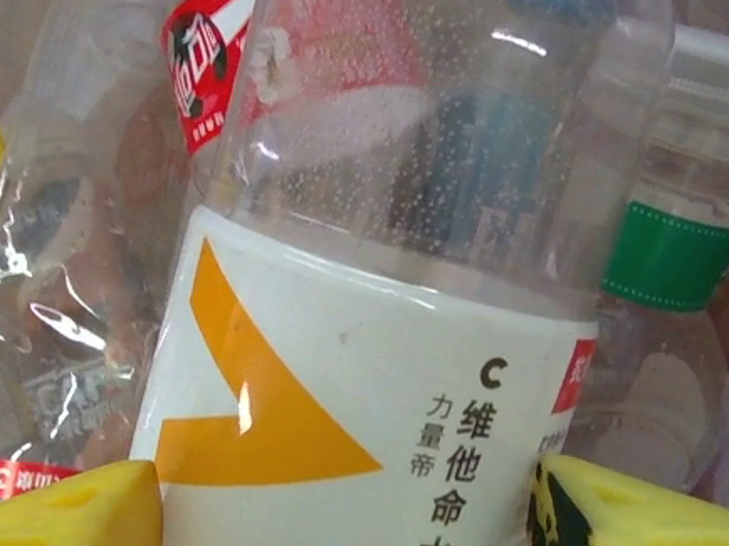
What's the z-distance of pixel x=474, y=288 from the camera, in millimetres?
86 millimetres
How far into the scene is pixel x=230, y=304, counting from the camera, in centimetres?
8.7 centimetres
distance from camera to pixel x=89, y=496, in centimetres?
7.9 centimetres
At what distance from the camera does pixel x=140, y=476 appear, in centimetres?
8.6 centimetres
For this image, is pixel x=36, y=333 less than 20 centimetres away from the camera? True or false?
true
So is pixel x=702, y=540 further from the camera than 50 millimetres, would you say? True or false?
true
